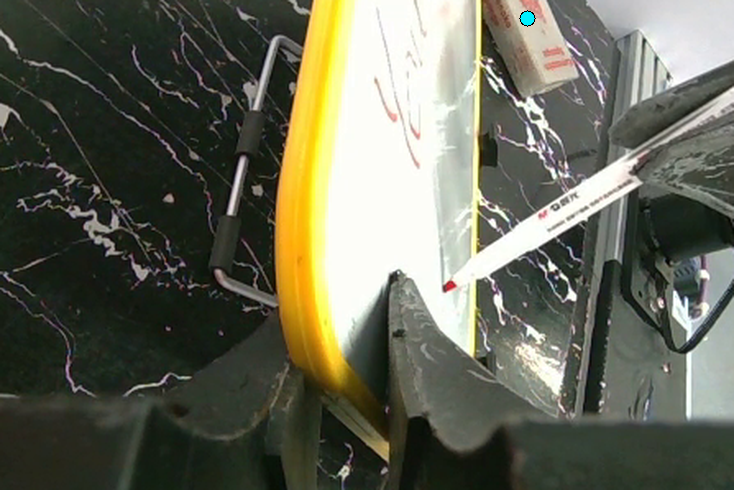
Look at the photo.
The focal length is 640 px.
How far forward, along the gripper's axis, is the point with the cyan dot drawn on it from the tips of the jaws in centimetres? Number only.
38.4
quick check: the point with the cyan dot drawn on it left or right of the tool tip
right
